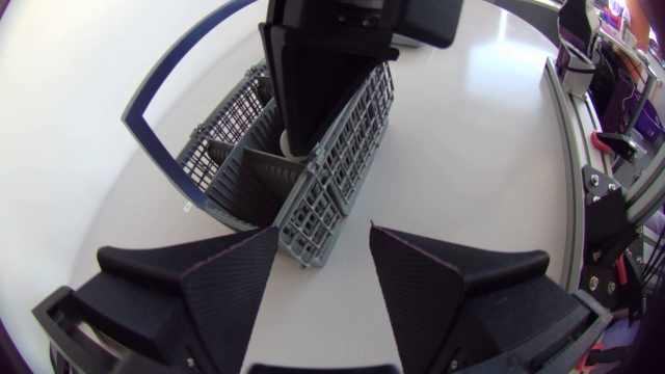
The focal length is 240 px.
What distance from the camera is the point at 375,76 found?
0.715 feet

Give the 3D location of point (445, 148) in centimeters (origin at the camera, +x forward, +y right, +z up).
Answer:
(26.5, 15.3, 2.7)

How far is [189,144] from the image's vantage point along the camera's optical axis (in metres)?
0.217

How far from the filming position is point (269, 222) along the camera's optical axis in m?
0.245

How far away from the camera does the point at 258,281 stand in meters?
0.079

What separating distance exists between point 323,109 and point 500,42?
0.540m

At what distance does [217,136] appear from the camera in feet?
0.807

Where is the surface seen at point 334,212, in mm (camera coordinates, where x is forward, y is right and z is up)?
(210, 10, -39)

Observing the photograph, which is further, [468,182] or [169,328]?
[468,182]

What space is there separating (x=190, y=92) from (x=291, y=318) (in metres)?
0.645

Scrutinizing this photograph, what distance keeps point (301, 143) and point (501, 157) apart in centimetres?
25.6

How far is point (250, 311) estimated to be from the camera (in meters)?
0.071

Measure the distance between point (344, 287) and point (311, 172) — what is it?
0.429ft

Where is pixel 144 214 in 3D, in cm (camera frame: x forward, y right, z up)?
(35.7, -34.5, -8.7)

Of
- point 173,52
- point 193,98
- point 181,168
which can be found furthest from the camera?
point 193,98

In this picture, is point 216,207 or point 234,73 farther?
point 234,73

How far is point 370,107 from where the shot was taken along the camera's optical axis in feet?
0.733

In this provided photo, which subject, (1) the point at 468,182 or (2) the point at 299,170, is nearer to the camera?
(2) the point at 299,170

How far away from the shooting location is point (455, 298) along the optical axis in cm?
4.1

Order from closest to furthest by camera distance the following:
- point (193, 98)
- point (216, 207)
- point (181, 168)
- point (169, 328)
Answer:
point (169, 328) < point (181, 168) < point (216, 207) < point (193, 98)

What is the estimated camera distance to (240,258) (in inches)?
2.52

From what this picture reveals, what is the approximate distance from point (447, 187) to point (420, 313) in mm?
213

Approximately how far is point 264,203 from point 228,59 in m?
0.610
